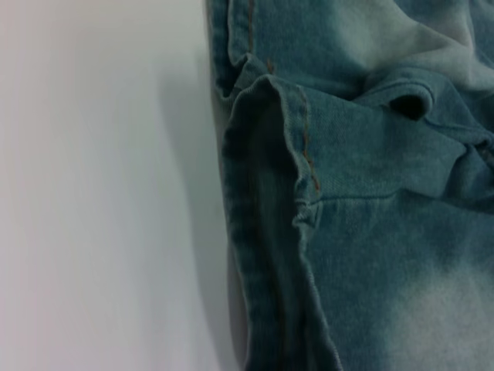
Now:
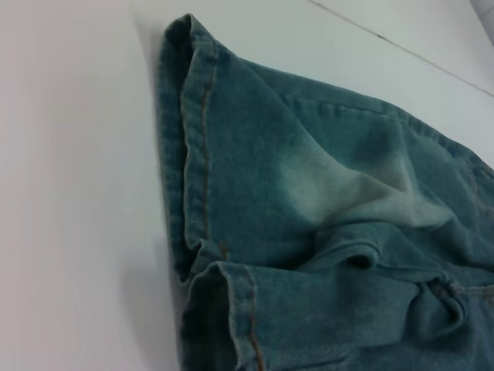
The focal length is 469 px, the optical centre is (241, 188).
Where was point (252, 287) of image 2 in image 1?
[305, 104]
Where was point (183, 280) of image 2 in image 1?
[226, 95]
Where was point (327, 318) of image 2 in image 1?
[373, 159]
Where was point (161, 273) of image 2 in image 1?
[203, 87]
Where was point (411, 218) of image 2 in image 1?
[468, 75]
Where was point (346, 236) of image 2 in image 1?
[403, 74]
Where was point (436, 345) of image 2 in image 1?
[476, 207]
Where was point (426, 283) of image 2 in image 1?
[474, 145]
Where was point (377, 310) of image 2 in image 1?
[425, 159]
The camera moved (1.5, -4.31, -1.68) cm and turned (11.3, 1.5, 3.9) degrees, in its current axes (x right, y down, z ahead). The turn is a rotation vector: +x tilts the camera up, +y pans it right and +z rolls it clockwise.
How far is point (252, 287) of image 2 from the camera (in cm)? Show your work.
Match in image 1: (305, 104)
Lens distortion: small
With the camera's turn undone = (305, 104) rotated by (-11.3, -1.5, -3.9) degrees = (289, 194)
Shift in y = 194 − 287 = -93 px
Pixels from centre = 194 − 188 = 6 px
Depth = (focal length × move down − pixels from centre × move ahead) / shift = (469 × (-4.31) − 6 × (-1.68)) / (-93) = (-2021.39 − (-10.08)) / (-93) = -2011.31 / (-93) = 21.6 cm
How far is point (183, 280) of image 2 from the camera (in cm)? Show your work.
Match in image 1: (226, 95)
Lens distortion: small
With the camera's turn undone = (226, 95) rotated by (-11.3, -1.5, -3.9) degrees = (211, 190)
Shift in y = 190 − 280 = -90 px
Pixels from centre = 190 − 188 = 2 px
Depth = (focal length × move down − pixels from centre × move ahead) / shift = (469 × (-4.31) − 2 × (-1.68)) / (-90) = (-2021.39 − (-3.36)) / (-90) = -2018.03 / (-90) = 22.4 cm
